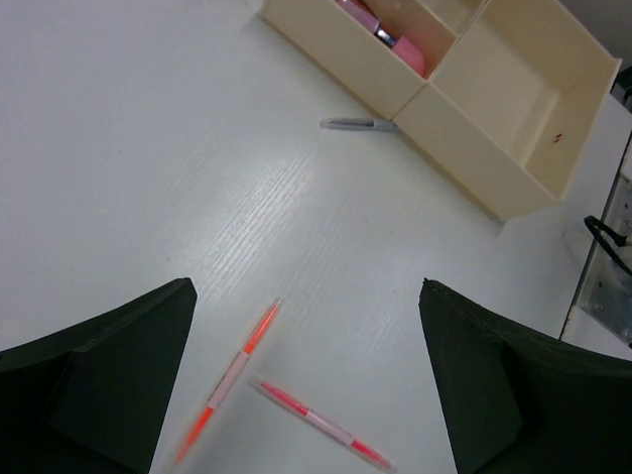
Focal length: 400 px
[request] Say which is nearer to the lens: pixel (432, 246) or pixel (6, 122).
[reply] pixel (6, 122)
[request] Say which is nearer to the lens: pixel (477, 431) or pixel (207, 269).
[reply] pixel (477, 431)
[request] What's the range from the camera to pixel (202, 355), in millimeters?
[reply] 317
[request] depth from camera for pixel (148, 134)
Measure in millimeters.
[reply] 338
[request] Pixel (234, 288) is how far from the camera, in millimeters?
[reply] 334
